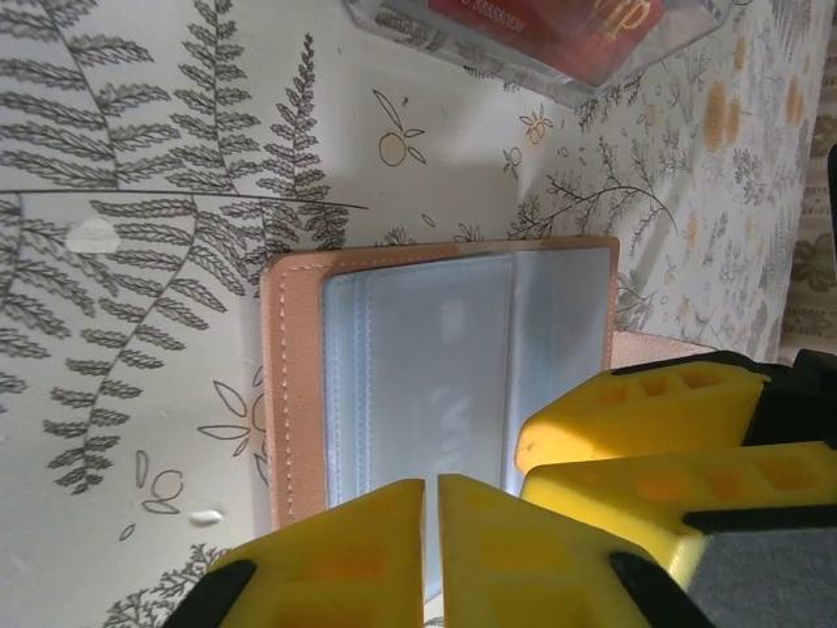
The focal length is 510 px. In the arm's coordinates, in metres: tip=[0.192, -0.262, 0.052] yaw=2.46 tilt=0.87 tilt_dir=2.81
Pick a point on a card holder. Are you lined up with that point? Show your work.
Card holder: at (442, 352)
Where the gripper would land if lowered straight down: (335, 455)
Offset right in the picture ≈ 0.033 m
Offset up in the picture ≈ 0.018 m
Picture right, in the arm's axes = (cos(yaw), sin(yaw)) = (cos(2.46), sin(2.46)) = (-0.777, 0.630)
Picture up, in the arm's axes = (-sin(yaw), cos(yaw)) = (-0.630, -0.777)
Move = offset right · picture right + offset up · picture up = 0.033 · (-0.777, 0.630) + 0.018 · (-0.630, -0.777) = (-0.037, 0.007) m
Target = tip + move = (0.192, -0.262) + (-0.037, 0.007) = (0.155, -0.255) m
Length of the move = √((-0.037)² + 0.007²) = 0.038 m
Lined up (within 0.02 m)? 0.038 ≥ 0.02, so no
